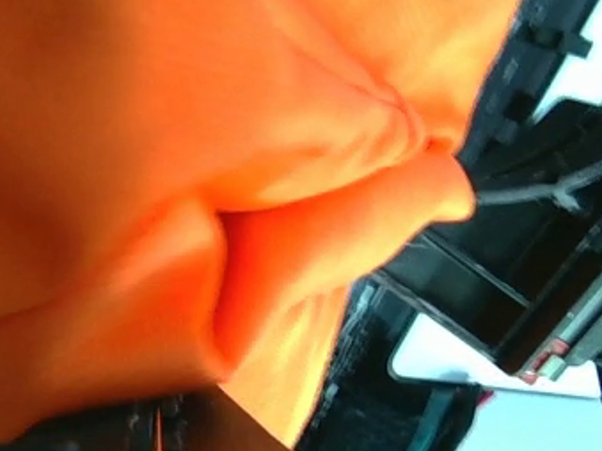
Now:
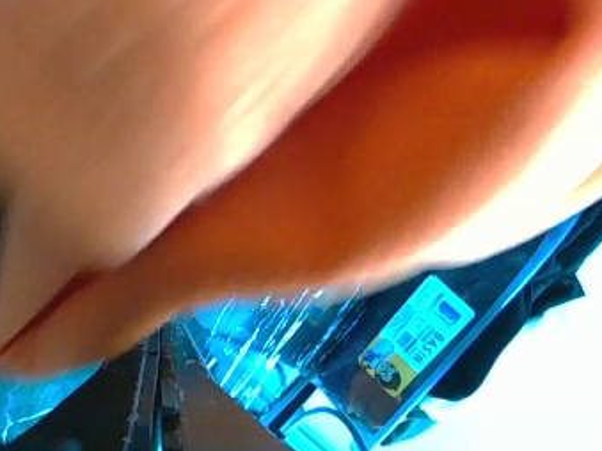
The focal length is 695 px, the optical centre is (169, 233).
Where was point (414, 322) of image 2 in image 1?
out of view
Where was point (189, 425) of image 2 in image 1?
on the gripper
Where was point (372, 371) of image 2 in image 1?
out of view
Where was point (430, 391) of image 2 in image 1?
out of view
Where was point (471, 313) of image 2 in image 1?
out of view
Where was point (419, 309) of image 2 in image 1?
out of view
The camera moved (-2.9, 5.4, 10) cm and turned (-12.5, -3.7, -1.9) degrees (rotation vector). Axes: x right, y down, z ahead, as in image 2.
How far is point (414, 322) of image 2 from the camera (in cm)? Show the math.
Match in image 1: out of view, so can't triangulate
Depth by eye ≈ 59.6 cm
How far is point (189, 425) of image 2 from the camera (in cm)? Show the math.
Match in image 1: it moves with the camera, so can't triangulate
Depth by eye ≈ 8.9 cm
